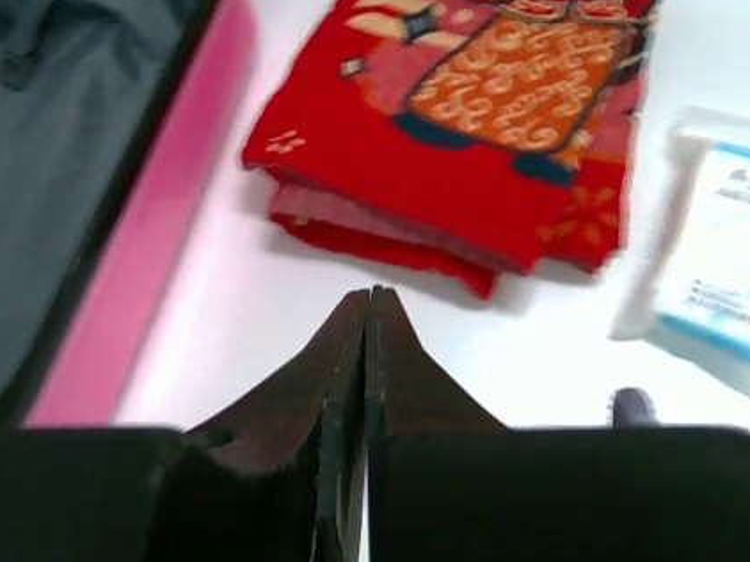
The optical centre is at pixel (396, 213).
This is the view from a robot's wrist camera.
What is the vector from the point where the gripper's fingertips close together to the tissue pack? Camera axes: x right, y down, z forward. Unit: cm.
(20.0, 0.0, 24.7)
